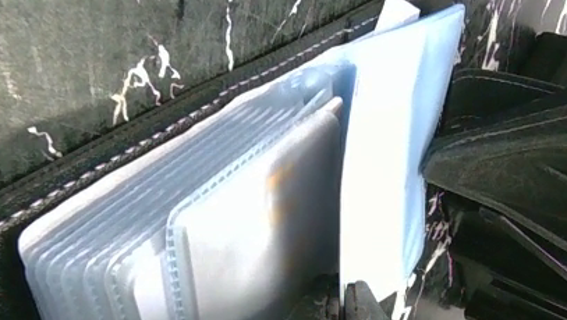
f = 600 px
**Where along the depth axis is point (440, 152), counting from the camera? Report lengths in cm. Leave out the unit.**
19.1

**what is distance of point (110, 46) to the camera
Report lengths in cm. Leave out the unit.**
10.0

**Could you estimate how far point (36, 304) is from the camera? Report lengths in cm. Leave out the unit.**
9.5

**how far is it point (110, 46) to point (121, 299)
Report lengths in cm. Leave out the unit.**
3.9

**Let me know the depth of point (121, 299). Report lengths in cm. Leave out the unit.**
9.0

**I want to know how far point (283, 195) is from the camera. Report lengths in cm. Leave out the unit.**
12.2

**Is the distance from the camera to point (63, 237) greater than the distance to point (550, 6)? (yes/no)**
No

